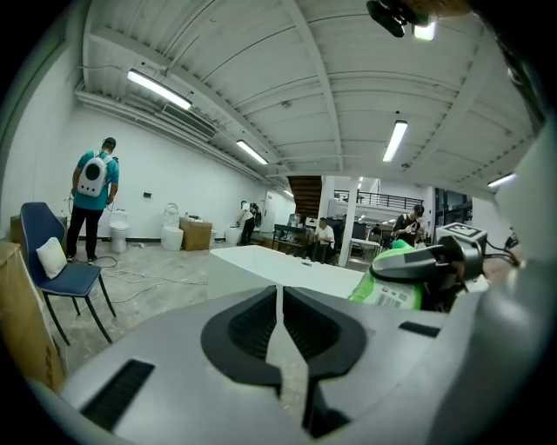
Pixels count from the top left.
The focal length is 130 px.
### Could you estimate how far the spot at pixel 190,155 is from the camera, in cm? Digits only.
292.3

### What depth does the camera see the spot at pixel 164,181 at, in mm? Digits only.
2491

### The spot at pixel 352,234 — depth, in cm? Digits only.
362.4

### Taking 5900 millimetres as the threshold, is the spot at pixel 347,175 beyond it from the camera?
No

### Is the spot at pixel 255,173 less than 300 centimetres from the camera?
No

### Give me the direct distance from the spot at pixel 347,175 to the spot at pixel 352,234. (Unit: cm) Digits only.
178.7

